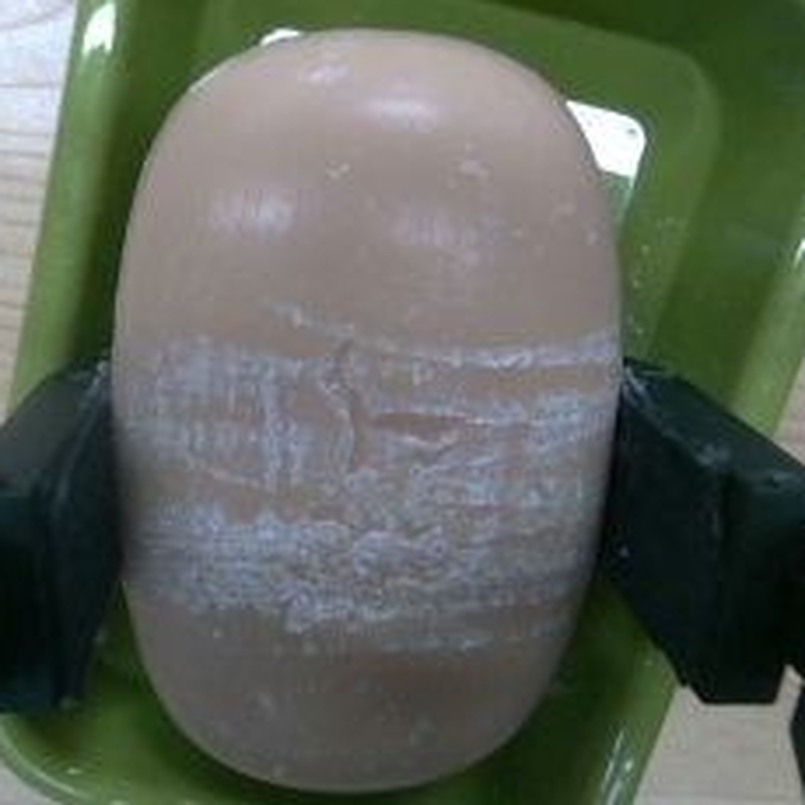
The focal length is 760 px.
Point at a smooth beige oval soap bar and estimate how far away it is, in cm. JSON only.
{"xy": [369, 302], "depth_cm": 6.8}
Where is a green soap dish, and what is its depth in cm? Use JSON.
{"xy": [715, 61], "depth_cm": 9.9}
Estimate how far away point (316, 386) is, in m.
0.069
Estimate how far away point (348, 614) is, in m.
0.075
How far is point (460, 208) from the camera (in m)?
0.067
